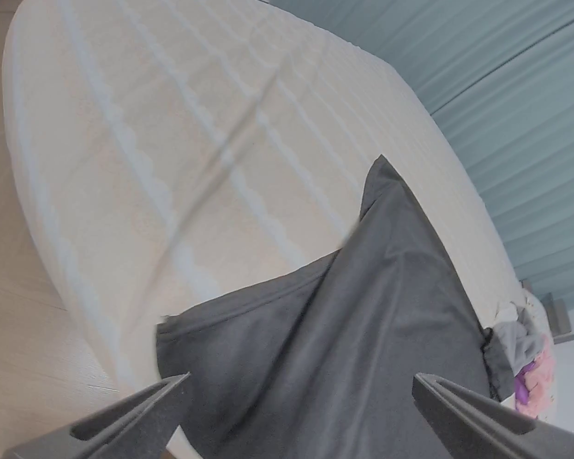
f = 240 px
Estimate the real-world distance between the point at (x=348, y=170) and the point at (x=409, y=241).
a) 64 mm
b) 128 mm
b) 128 mm
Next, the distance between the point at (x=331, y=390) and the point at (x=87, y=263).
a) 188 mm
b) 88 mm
a) 188 mm
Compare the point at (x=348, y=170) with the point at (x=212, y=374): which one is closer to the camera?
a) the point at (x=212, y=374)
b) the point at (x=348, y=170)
a) the point at (x=212, y=374)
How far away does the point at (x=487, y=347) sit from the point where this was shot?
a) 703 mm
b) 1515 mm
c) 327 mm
c) 327 mm
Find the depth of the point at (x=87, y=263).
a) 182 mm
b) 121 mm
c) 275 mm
b) 121 mm
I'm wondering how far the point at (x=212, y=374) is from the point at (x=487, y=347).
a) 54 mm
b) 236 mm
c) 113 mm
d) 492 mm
d) 492 mm
